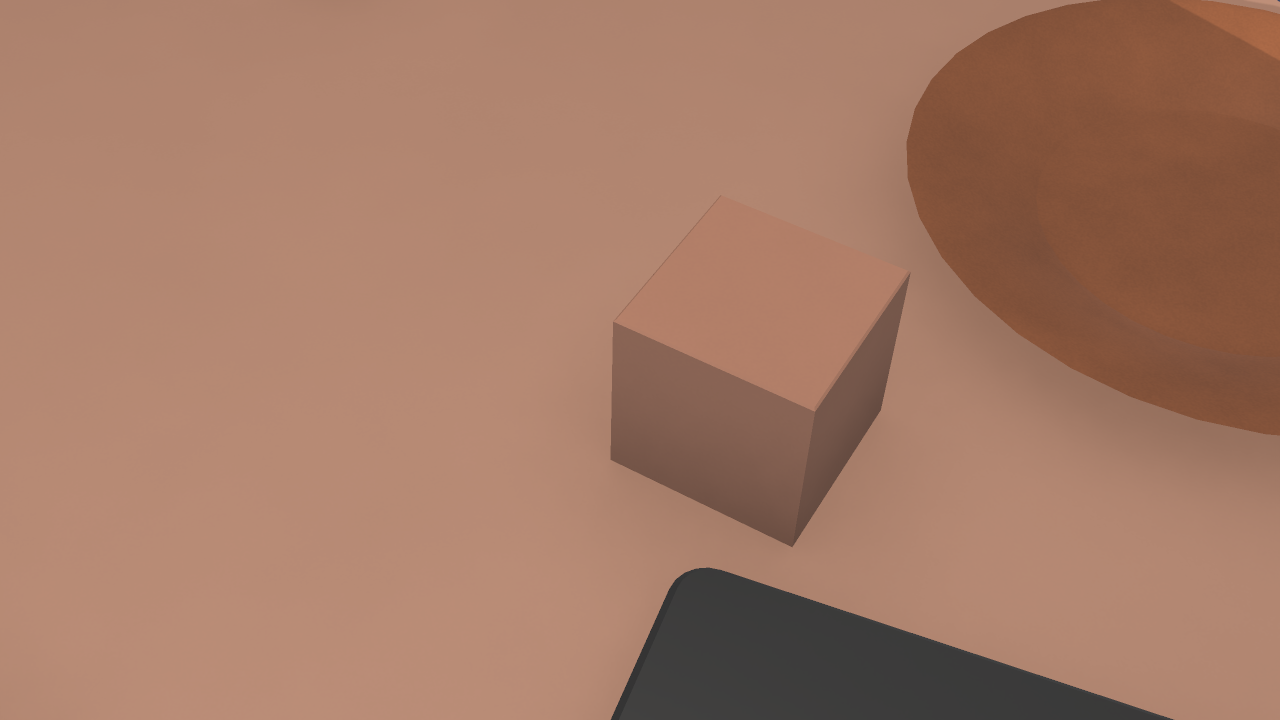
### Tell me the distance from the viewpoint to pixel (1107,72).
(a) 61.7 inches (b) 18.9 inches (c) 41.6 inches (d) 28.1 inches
b

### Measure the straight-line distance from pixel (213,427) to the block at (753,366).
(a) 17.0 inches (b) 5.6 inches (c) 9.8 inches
b

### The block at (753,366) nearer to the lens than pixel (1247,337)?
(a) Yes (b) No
a

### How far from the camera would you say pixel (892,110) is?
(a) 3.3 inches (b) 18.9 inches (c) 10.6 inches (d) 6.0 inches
b

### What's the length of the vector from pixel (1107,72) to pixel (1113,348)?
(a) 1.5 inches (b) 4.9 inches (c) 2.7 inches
b

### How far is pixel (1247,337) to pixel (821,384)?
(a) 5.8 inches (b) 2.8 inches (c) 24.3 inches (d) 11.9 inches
a

